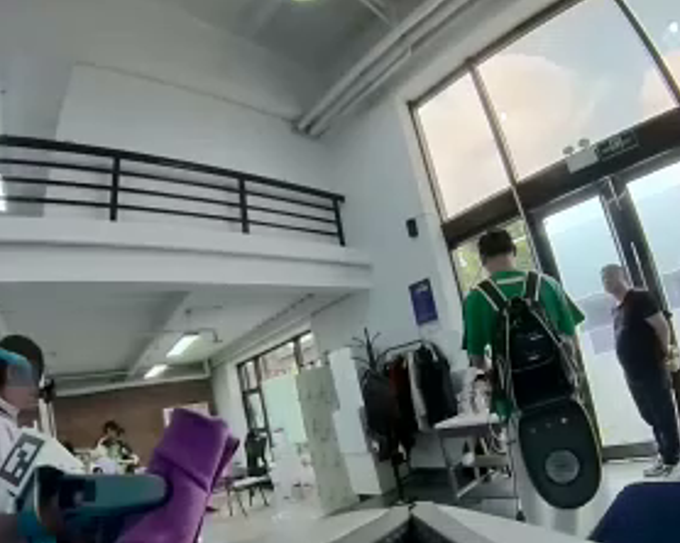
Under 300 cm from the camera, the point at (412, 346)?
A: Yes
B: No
B: No
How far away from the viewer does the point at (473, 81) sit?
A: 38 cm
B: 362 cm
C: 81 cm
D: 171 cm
B: 362 cm
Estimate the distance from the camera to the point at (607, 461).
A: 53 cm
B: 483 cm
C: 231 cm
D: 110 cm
C: 231 cm
